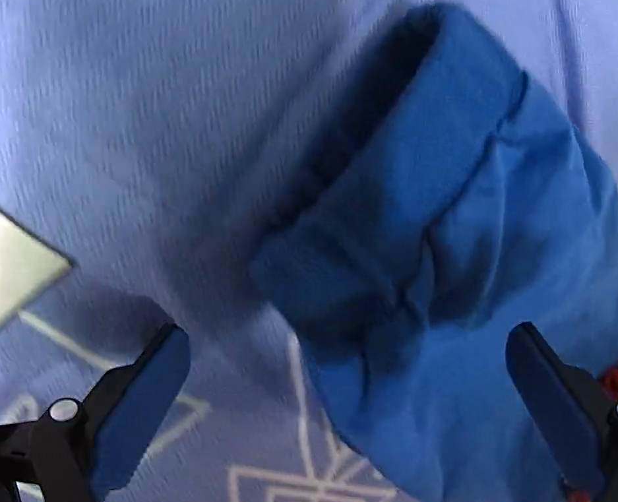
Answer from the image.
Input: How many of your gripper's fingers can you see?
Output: I can see two of my gripper's fingers.
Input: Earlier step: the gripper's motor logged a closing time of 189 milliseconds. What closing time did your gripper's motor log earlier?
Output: It logged a closing time of 189 milliseconds.
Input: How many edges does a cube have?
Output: A cube has twelve edges.
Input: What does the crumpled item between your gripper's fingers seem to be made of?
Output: It seems to be made of soft fabric.
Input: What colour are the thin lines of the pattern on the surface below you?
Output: Whitish or cream
Input: What's the camera depth reading for the surface at 18,208? Reply in plain English.
Output: About 3.6 inches from the camera.
Input: Please compute the straight-line distance between the purple patterned bedsheet located at 148,58 and the surface at 488,18. Reply in plain English.
Output: They're about 5.4 inches apart.
Input: Could you estimate how far the purple patterned bedsheet located at 148,58 is from the camera? Reply in plain English.
Output: It's roughly 3.8 inches from the lens.
